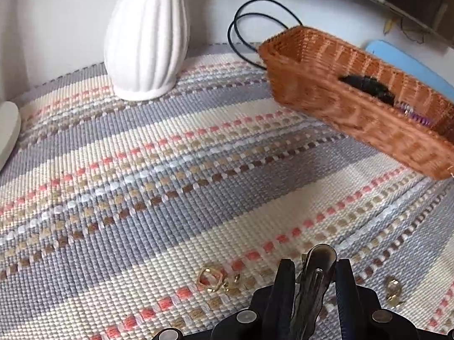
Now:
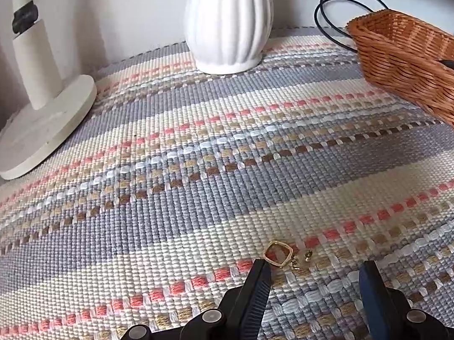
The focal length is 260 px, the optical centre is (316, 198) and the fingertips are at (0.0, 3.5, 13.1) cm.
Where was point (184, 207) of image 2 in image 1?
[120, 245]
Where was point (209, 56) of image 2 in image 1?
[128, 82]
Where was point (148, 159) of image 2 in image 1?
[79, 198]
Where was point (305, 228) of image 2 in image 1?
[230, 253]
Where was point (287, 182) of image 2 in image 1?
[207, 211]
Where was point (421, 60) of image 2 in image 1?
[327, 83]
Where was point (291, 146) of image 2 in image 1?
[208, 175]
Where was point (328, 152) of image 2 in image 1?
[242, 178]
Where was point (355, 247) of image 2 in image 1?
[275, 264]
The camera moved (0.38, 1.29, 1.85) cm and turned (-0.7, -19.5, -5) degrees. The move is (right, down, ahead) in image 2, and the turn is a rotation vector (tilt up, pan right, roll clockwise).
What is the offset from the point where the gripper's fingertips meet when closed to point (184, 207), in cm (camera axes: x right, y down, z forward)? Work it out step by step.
Match in image 1: (120, 245)
Lens distortion: too large to triangulate
Depth by eye ≈ 14.2 cm
Right of the camera ≈ -7.9 cm
Down from the camera ≈ 0.5 cm
Offset = (right, down, depth) - fingertips = (-7.9, 0.5, 14.2) - (0.0, 3.5, 13.1) = (-7.9, -3.0, 1.1) cm
Would closing now pinch that exact spot? no
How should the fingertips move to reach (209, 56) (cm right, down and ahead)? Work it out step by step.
Match in image 1: (128, 82)
Lens distortion: too large to triangulate
Depth by eye ≈ 21.2 cm
Right of the camera ≈ -10.5 cm
Down from the camera ≈ -13.9 cm
Offset = (right, down, depth) - fingertips = (-10.5, -13.9, 21.2) - (0.0, 3.5, 13.1) = (-10.5, -17.4, 8.1) cm
Would closing now pinch that exact spot? no
